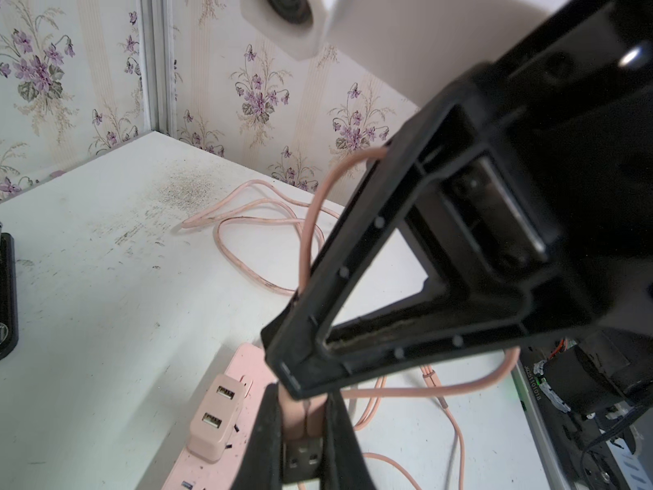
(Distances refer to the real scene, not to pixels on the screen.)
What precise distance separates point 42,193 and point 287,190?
1.220ft

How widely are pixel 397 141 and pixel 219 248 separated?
0.35 metres

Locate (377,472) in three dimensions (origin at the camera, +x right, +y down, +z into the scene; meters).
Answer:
(0.045, 0.196, 0.260)

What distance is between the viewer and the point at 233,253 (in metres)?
0.38

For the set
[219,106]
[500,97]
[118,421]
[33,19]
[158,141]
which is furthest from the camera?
[219,106]

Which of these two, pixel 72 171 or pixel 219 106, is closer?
pixel 72 171

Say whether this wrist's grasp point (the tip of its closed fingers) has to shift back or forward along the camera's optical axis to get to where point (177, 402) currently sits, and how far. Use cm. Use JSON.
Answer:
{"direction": "forward", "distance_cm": 14.3}

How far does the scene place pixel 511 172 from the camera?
0.214 feet

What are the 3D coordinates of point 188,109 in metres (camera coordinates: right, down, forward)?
(-0.311, -0.286, 0.589)

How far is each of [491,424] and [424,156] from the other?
14.96 inches

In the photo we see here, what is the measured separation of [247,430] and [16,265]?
300mm

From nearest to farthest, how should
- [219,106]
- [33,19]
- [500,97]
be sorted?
[500,97] → [33,19] → [219,106]

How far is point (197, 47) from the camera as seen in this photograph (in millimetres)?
518

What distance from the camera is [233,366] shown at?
25.1 centimetres

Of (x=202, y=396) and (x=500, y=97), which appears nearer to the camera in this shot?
(x=500, y=97)

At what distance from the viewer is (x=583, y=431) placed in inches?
13.90

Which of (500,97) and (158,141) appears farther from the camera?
(158,141)

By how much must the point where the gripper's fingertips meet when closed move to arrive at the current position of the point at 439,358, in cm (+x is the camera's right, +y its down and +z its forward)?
(3.8, -2.1, -1.9)

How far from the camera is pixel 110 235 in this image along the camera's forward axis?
33.5cm

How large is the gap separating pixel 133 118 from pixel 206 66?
0.18 m

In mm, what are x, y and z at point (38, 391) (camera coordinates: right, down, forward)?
(-239, 114, 209)

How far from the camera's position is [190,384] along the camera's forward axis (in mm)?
253

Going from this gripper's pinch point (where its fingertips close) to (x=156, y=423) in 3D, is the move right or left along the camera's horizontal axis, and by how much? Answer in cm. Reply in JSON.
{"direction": "left", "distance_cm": 13.7}

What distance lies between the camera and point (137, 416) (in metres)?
0.22

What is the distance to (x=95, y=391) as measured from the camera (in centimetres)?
22.2

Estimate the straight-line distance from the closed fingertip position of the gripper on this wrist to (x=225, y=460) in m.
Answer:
0.16

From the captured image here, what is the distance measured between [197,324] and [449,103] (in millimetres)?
308
